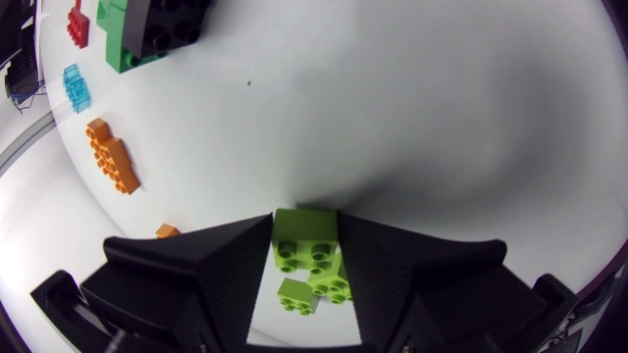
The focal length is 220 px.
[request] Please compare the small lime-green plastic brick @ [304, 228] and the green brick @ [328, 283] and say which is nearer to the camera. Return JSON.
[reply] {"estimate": "small lime-green plastic brick"}
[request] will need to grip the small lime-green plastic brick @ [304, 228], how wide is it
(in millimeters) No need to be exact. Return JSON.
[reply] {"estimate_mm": 28}
